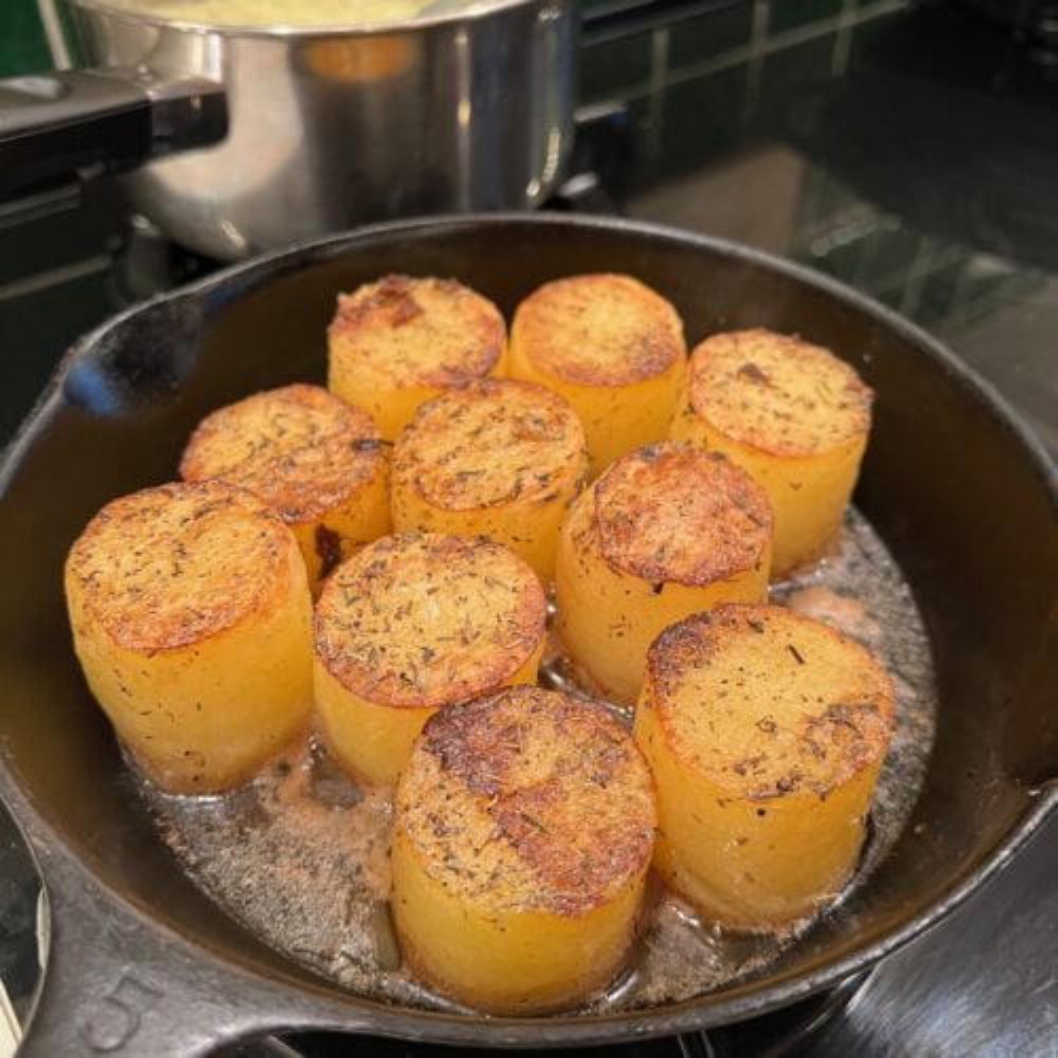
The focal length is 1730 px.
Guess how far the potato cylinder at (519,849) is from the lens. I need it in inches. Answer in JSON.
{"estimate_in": 10.6}
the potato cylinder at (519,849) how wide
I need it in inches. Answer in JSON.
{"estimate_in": 1.6}
